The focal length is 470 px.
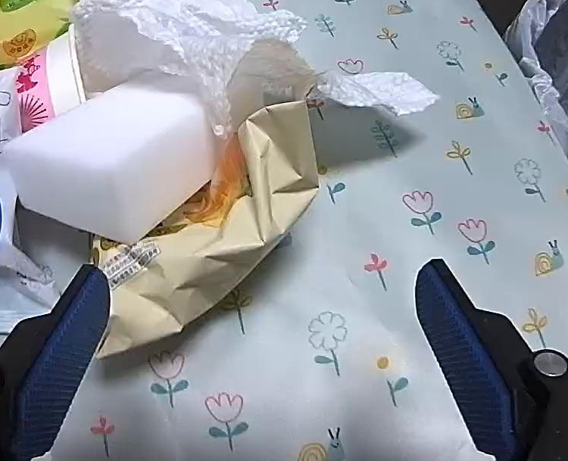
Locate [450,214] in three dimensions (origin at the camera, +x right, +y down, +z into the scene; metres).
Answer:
(0.080, -0.006, 0.217)

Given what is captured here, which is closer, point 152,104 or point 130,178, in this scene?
point 130,178

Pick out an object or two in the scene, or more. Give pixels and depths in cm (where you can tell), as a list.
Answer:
- crumpled beige wrapper (230, 215): 15.8 cm
- white foam block (117, 162): 15.2 cm
- flower-print table (413, 63)

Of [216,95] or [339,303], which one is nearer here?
[216,95]

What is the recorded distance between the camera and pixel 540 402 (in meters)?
0.070

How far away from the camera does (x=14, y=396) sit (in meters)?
0.069

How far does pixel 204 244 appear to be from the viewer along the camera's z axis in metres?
0.151

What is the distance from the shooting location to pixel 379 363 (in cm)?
18.8

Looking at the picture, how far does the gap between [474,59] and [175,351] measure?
241mm

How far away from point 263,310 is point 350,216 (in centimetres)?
6.0

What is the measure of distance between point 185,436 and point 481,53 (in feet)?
0.895

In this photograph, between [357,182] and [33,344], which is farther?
[357,182]

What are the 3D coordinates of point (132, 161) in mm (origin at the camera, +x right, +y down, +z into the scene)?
(-52, -23, 154)

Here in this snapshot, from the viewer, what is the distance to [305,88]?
0.496 ft

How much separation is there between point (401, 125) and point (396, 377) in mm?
131

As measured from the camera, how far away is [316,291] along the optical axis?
20.3 cm

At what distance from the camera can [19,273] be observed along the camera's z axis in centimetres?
17.8

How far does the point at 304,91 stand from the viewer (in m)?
0.151
